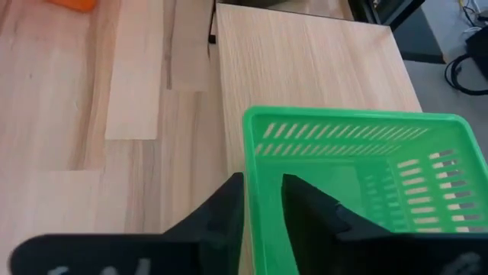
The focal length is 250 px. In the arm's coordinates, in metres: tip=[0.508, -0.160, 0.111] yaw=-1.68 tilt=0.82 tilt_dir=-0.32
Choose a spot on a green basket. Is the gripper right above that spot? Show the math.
Green basket: pixel (358, 179)
Where the gripper would land: (262, 184)
Offset right in the picture ≈ 0.101 m
Offset up in the picture ≈ 0.026 m
Picture right, in the arm's axes = (cos(yaw), sin(yaw)) = (cos(-1.68), sin(-1.68)) = (-0.109, -0.994)
Picture up, in the arm's axes = (-sin(yaw), cos(yaw)) = (0.994, -0.109)
Move = offset right * picture right + offset up * picture up = 0.101 * (-0.109, -0.994) + 0.026 * (0.994, -0.109) = (0.015, -0.103) m
Target = tip + move = (0.508, -0.160) + (0.015, -0.103) = (0.523, -0.263) m
Length of the move = sqrt(0.015^2 + (-0.103)^2) = 0.104 m
Lined up (within 0.02 m)? 0.104 >= 0.02, so no
